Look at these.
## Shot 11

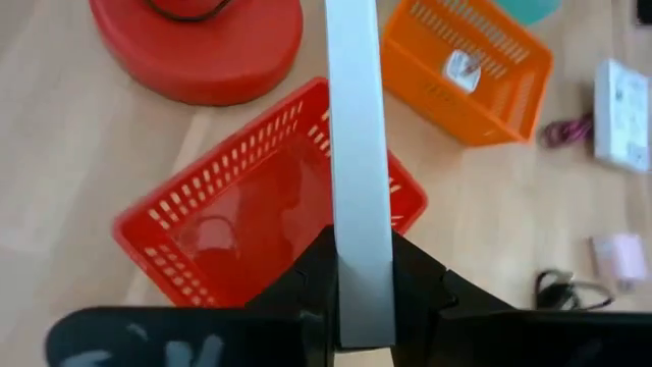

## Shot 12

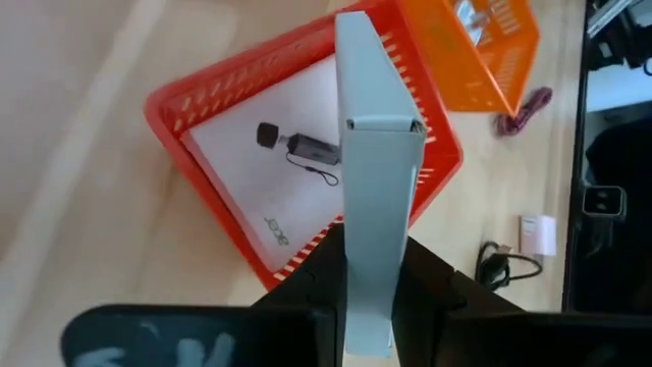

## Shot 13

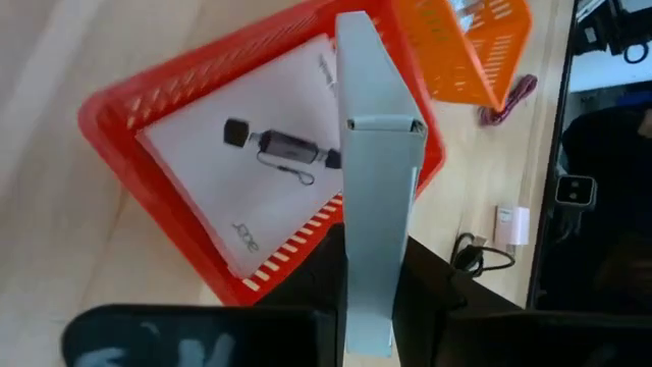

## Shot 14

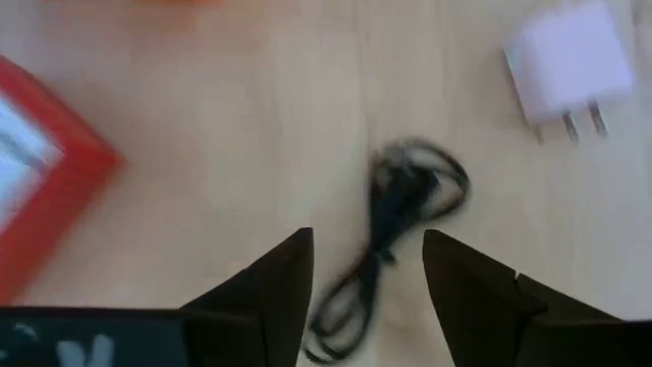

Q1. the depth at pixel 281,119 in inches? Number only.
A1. 7.7

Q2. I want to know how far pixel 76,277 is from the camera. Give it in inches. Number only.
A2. 8.1

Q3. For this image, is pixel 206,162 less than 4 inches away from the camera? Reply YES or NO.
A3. NO

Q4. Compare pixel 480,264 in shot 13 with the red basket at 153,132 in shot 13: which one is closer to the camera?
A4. red basket at 153,132 in shot 13

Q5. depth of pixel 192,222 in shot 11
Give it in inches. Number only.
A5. 8.5

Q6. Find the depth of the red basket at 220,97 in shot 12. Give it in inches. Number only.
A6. 5.4

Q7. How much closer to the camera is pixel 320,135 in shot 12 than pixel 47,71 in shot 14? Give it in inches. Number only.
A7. 1.8

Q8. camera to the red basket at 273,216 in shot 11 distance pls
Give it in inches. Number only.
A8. 9.4

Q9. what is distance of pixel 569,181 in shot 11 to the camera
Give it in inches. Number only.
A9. 14.0

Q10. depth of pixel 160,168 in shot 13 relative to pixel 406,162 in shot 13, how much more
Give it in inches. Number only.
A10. 2.3

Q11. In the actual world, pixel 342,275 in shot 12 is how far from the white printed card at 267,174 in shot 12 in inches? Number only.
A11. 3.6

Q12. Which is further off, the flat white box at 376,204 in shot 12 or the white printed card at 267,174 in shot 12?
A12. white printed card

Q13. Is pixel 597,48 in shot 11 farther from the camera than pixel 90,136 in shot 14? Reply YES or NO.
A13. YES

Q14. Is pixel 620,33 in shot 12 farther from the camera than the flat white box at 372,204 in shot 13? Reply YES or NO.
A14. YES

